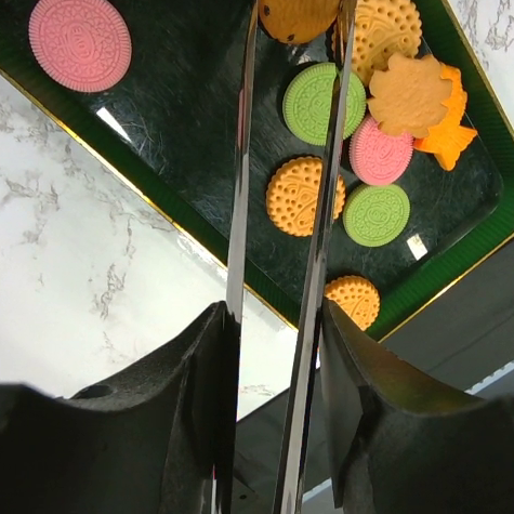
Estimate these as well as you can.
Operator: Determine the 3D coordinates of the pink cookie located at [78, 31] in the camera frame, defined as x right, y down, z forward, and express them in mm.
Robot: (-92, -104, 195)
